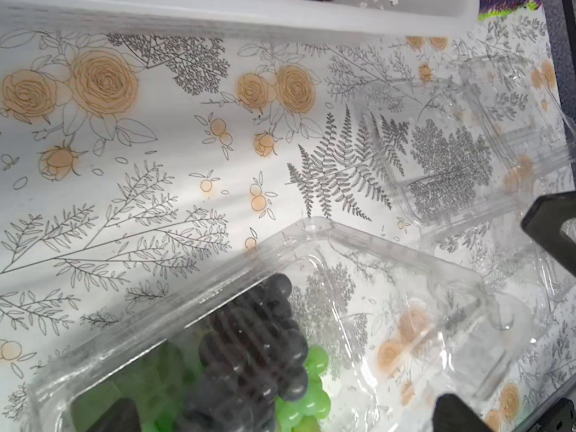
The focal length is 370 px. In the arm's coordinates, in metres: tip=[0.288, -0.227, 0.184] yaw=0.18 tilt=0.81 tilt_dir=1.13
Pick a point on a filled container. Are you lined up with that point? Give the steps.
Filled container: at (51, 405)
Going straight down, the gripper lands at: (143, 325)
Offset right in the image ~ -0.047 m
Offset up in the image ~ -0.037 m
Image right, in the arm's axes = (cos(yaw), sin(yaw)) = (cos(0.18), sin(0.18)) = (0.984, 0.179)
Image up, in the arm's axes = (-sin(yaw), cos(yaw)) = (-0.179, 0.984)
Move = offset right * image right + offset up * image up = -0.047 * (0.984, 0.179) + (-0.037) * (-0.179, 0.984) = (-0.040, -0.045) m
New position = tip + move = (0.288, -0.227) + (-0.040, -0.045) = (0.248, -0.272) m
Length of the move = sqrt((-0.040)**2 + (-0.045)**2) = 0.060 m
Lined up (within 0.02 m)? 0.060 >= 0.02, so no
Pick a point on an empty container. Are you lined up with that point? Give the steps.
Empty container: at (438, 148)
Going straight down, the gripper lands at: (143, 325)
Offset right in the image ~ 0.296 m
Offset up in the image ~ 0.152 m
Image right, in the arm's axes = (cos(yaw), sin(yaw)) = (cos(0.18), sin(0.18)) = (0.984, 0.179)
Image up, in the arm's axes = (-sin(yaw), cos(yaw)) = (-0.179, 0.984)
Move = offset right * image right + offset up * image up = 0.296 * (0.984, 0.179) + 0.152 * (-0.179, 0.984) = (0.264, 0.203) m
New position = tip + move = (0.288, -0.227) + (0.264, 0.203) = (0.552, -0.024) m
Length of the move = sqrt(0.264**2 + 0.203**2) = 0.333 m
Lined up (within 0.02 m)? 0.333 >= 0.02, so no
